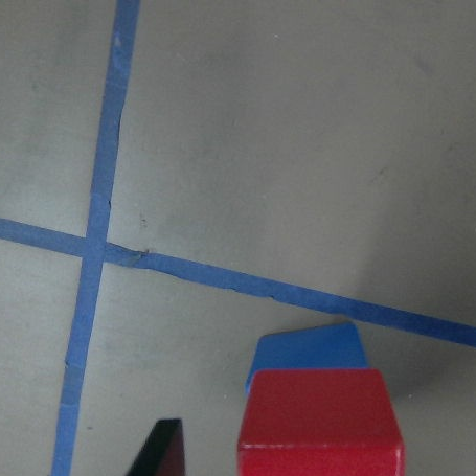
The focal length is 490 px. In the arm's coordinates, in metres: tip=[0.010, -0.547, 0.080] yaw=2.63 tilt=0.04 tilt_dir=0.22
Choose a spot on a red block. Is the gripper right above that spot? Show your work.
Red block: pixel (321, 438)
Spot straight below the gripper: (327, 426)
Error right in the image ≈ -0.002 m
Error up in the image ≈ 0.006 m, ignoring height (the point only appears below the landing spot because of the viewpoint)
Image right, in the arm's axes = (cos(yaw), sin(yaw)) = (cos(2.63), sin(2.63)) = (-0.872, 0.490)
Image up, in the arm's axes = (-sin(yaw), cos(yaw)) = (-0.490, -0.872)
Move = error right × image right + error up × image up = -0.002 × (-0.872, 0.490) + 0.006 × (-0.490, -0.872) = (-0.001, -0.006) m
Target = tip + move = (0.010, -0.547) + (-0.001, -0.006) = (0.009, -0.553) m
Distance to move = √((-0.001)² + (-0.006)²) = 0.006 m
Lined up (within 0.02 m)? 0.006 < 0.02, so yes
